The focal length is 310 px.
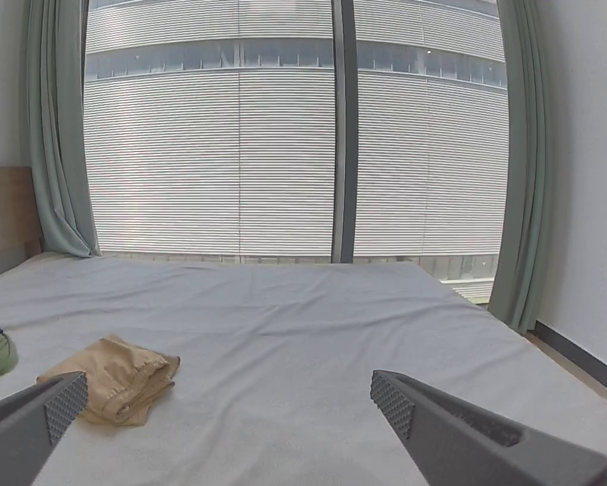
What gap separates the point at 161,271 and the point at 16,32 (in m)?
1.504

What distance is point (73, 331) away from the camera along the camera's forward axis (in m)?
0.673

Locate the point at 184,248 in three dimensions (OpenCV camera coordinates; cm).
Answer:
(-61.1, 3.4, 151.1)

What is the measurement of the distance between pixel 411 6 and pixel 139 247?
6.482 ft

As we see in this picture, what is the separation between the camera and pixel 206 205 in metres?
1.492

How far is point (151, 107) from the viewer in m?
1.345

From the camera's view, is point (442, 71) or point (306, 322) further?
point (442, 71)

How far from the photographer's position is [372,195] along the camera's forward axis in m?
1.546

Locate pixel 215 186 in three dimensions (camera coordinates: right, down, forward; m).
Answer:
(-0.437, -0.282, 1.483)

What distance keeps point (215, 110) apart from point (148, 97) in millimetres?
368

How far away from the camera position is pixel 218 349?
0.718 metres

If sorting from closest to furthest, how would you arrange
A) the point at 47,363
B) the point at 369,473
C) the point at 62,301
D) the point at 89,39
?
1. the point at 369,473
2. the point at 47,363
3. the point at 62,301
4. the point at 89,39

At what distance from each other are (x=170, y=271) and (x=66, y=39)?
4.210 ft

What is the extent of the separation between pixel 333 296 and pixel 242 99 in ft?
3.416

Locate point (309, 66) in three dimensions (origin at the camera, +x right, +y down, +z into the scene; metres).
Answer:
(0.061, -0.897, 1.458)

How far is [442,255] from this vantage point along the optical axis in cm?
164.7

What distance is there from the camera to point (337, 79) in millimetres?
1457

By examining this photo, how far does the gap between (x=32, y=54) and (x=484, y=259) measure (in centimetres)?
263.5

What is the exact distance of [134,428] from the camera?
0.434 m

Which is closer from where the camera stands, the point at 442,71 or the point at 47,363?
the point at 47,363

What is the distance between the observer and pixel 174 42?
1.307 meters

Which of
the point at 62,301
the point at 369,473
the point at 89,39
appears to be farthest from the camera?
the point at 89,39

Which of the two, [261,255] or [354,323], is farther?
[261,255]
